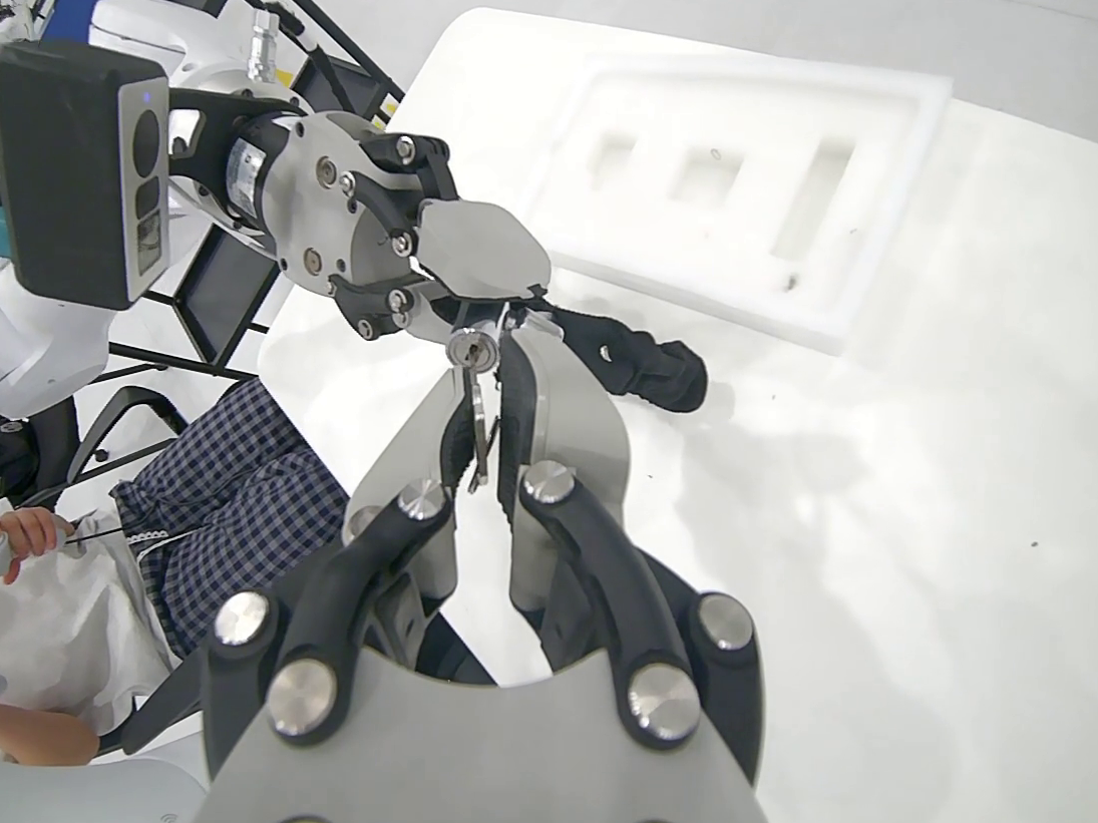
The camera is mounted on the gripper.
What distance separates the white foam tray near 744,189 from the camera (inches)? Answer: 14.6 inches
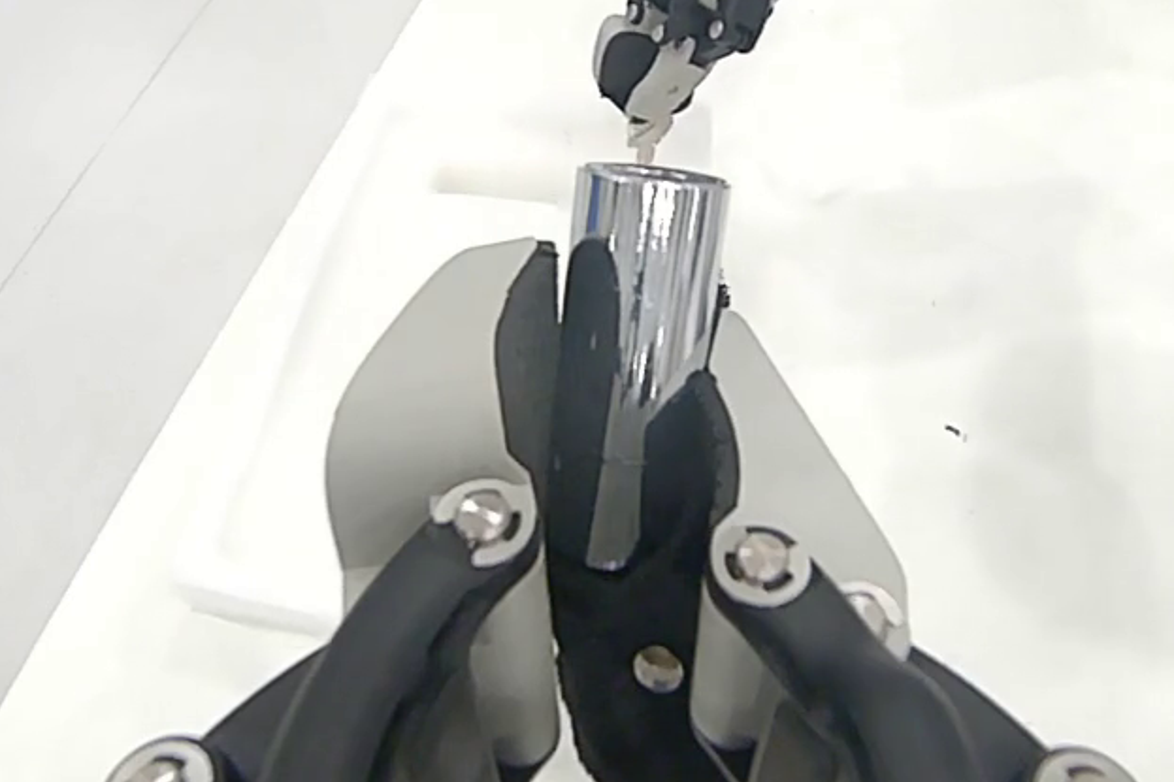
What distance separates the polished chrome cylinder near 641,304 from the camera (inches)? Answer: 4.1 inches
